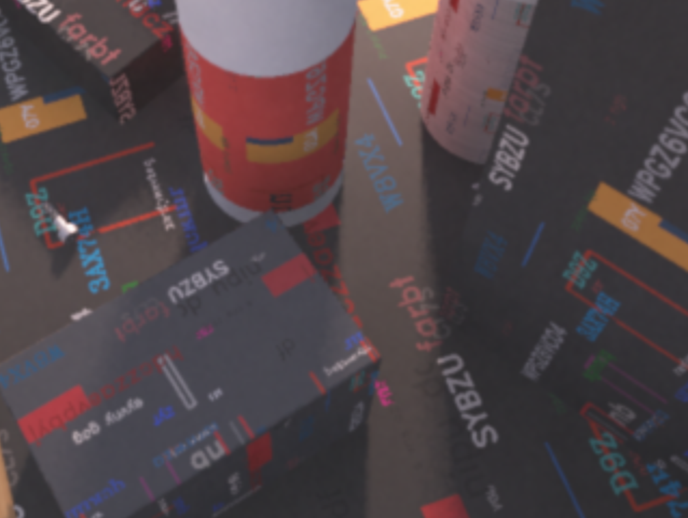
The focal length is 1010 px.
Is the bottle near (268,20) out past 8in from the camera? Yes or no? yes
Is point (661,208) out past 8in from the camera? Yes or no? yes
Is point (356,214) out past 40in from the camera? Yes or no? no
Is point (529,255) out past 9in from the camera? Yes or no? yes
